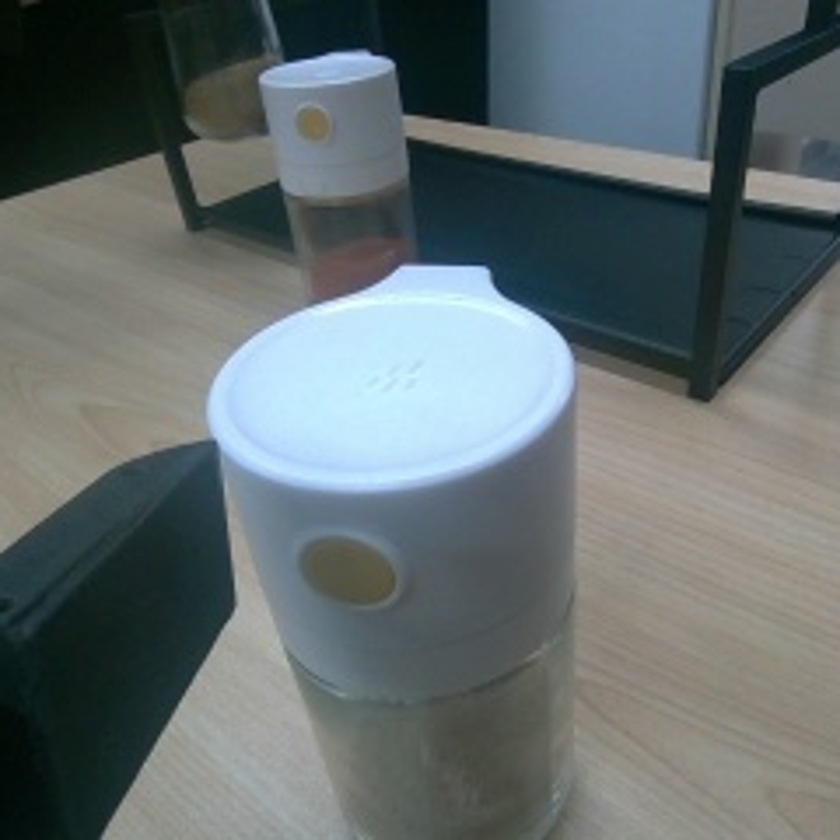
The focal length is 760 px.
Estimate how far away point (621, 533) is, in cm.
28.7
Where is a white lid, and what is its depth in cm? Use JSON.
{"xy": [330, 96], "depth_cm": 32.7}
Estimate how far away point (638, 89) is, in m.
1.831
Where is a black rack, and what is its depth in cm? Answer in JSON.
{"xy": [666, 271], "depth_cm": 44.7}
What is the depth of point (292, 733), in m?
0.227
